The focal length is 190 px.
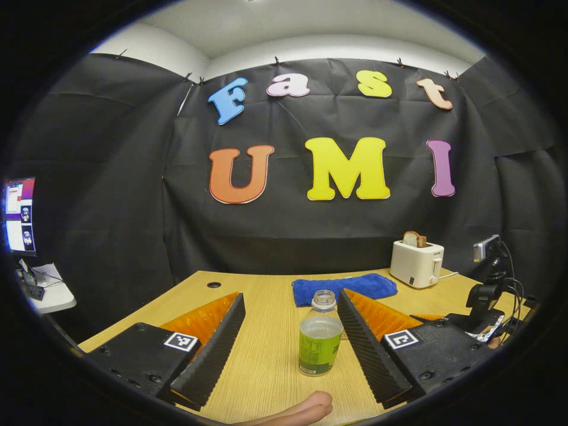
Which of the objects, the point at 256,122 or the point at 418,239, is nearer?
the point at 418,239

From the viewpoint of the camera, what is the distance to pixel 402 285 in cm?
50.8

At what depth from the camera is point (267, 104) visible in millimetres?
736

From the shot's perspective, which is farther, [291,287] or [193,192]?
[193,192]

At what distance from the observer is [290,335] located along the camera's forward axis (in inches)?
12.67

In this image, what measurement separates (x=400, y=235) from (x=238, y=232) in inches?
25.43

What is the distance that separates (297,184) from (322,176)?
99 mm

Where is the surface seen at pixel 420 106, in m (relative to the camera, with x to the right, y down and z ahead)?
(0.673, -0.611, 0.594)

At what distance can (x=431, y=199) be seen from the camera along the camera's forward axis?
23.79 inches

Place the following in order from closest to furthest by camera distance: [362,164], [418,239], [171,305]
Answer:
[171,305], [418,239], [362,164]

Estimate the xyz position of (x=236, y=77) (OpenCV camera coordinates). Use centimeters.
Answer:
(-27.3, -85.9, 76.1)

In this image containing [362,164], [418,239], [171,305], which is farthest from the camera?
[362,164]

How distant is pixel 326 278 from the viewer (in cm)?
63.2

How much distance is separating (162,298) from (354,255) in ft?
2.28

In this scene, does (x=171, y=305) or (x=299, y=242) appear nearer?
(x=171, y=305)

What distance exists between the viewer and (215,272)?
70.0cm

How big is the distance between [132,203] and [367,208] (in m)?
0.94

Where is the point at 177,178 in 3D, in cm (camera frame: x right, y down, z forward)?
(-48.0, -17.4, 73.2)

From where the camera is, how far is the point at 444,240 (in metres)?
0.59

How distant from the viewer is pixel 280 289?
57.2 cm

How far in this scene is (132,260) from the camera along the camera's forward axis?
1.836ft

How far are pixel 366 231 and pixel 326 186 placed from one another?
0.24 m

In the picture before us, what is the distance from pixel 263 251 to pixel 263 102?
76.7cm
